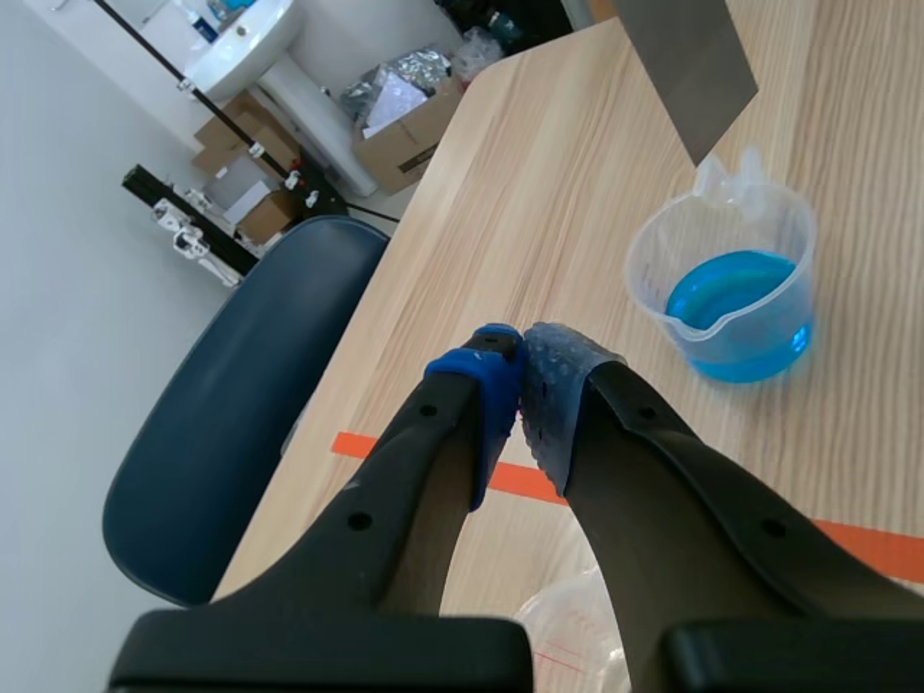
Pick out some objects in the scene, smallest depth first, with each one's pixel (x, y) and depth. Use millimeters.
1. clear plastic container: [571, 625]; 252 mm
2. clear plastic measuring cup: [724, 267]; 345 mm
3. dark blue chair: [181, 501]; 561 mm
4. white pedestal sink: [253, 49]; 1897 mm
5. black tripod: [309, 182]; 1958 mm
6. clear plastic bag: [480, 49]; 2133 mm
7. cardboard box: [399, 155]; 2153 mm
8. cardboard box: [280, 210]; 2159 mm
9. cardboard box: [221, 145]; 2292 mm

